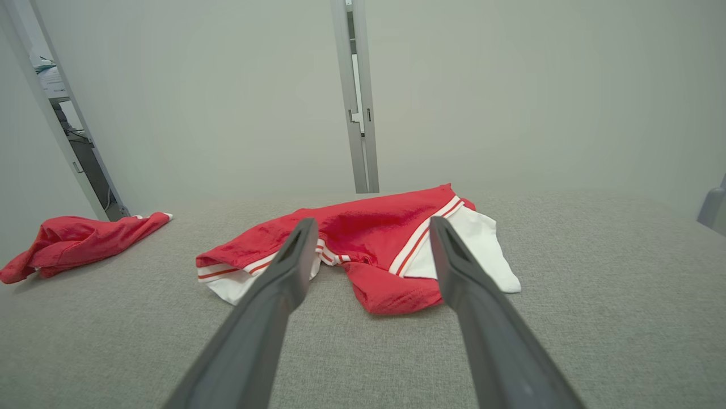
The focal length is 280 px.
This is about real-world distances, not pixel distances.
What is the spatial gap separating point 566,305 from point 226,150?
973 mm

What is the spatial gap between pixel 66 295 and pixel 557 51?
1.051 m

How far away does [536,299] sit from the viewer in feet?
0.889

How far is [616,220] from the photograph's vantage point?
38.7cm

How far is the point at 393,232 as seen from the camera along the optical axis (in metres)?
0.348

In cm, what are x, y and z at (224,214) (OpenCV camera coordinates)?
(-26.6, 1.9, 53.8)

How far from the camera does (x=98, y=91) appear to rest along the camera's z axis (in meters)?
0.915

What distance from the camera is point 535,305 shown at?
264 mm

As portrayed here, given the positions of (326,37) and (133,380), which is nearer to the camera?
(133,380)

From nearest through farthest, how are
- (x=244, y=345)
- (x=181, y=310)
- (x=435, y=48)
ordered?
(x=244, y=345), (x=181, y=310), (x=435, y=48)

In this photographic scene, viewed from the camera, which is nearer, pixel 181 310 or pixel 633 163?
pixel 181 310

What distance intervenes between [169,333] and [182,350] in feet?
0.108

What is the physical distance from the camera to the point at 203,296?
32.6 centimetres

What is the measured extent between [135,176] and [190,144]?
0.316 metres

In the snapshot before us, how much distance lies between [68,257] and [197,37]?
689 millimetres

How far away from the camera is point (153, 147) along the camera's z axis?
0.975 metres

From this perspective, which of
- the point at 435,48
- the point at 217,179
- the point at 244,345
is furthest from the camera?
the point at 217,179

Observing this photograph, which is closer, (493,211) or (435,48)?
(493,211)

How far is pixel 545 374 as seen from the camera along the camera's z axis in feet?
0.176

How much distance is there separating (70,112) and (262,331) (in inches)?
55.55

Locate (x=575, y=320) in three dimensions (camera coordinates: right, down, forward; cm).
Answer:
(19.3, 10.4, 24.6)

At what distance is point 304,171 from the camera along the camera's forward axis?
0.912 m

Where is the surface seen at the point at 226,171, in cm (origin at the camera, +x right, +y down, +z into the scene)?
(-47.3, -11.3, 96.5)
